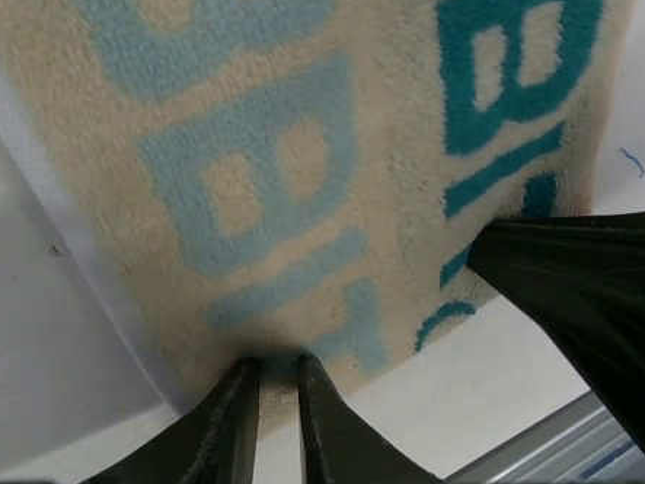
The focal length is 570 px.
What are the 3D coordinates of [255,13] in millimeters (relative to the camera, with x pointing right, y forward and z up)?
(-12, 101, 40)

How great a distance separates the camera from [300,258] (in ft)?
0.45

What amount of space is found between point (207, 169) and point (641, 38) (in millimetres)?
138

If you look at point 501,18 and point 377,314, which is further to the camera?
point 377,314

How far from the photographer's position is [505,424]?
0.26m

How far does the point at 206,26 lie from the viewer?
0.320 ft

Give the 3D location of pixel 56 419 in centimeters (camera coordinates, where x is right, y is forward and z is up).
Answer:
(-6.3, 13.0, -4.2)

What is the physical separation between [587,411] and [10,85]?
301mm

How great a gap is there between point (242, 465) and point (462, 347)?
0.402ft

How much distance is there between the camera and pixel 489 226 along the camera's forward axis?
16.3 cm

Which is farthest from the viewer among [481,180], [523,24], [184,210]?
[481,180]

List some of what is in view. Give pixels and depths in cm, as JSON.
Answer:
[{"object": "cream towel", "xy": [315, 133], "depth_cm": 12.0}]

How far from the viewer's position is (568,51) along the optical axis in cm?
14.6

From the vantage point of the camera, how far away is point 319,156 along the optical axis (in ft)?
0.41

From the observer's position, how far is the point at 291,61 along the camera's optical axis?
0.359ft

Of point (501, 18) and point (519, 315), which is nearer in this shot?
point (501, 18)

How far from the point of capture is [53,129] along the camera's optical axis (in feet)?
0.31
